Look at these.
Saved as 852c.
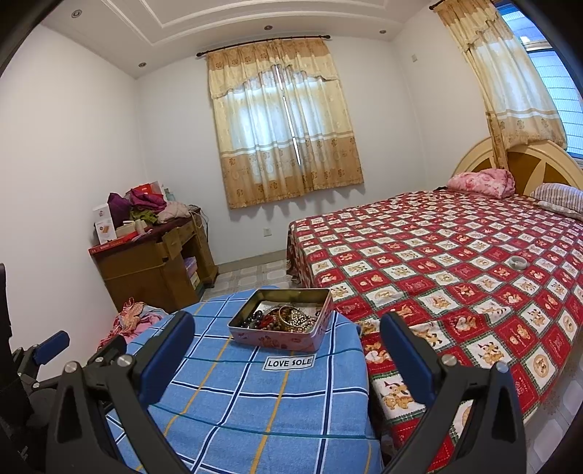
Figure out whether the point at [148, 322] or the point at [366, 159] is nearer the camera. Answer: The point at [148, 322]
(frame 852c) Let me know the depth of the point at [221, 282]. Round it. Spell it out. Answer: Two hundred twenty-nine centimetres
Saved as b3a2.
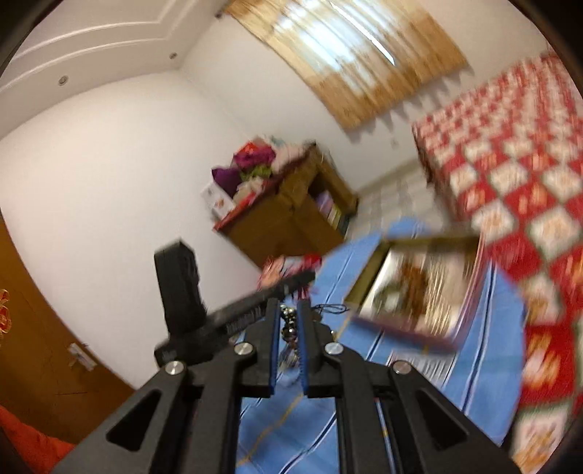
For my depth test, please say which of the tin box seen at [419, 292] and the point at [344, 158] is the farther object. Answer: The point at [344, 158]
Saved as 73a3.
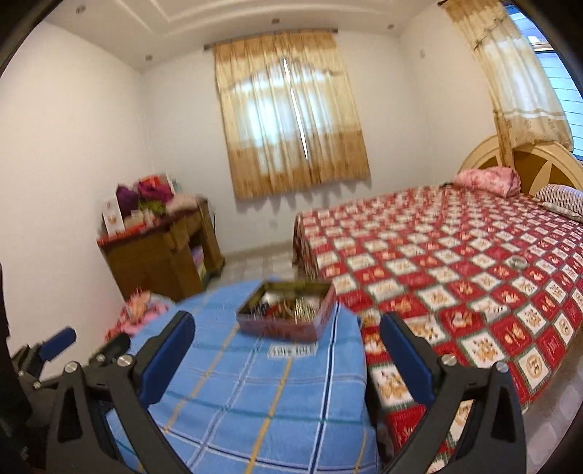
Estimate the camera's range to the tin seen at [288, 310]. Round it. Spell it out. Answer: Forty-eight centimetres
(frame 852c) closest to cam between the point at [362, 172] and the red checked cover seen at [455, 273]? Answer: The red checked cover seen at [455, 273]
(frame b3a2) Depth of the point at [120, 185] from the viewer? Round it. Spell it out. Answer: One hundred fourteen centimetres
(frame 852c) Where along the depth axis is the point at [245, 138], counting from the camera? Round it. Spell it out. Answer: Two hundred nine centimetres
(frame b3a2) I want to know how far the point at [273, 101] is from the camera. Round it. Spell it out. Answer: One hundred ninety centimetres
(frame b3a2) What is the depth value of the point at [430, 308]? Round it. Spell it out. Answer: Twenty-four centimetres
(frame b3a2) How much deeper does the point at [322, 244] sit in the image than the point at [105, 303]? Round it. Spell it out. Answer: Fifty-seven centimetres
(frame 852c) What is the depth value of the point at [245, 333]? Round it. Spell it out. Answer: Forty-three centimetres
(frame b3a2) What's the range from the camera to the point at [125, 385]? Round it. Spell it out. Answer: Seventy centimetres
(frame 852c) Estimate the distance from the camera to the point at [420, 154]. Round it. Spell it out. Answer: Two hundred twenty-five centimetres
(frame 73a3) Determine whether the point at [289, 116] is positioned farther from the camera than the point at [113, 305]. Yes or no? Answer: Yes
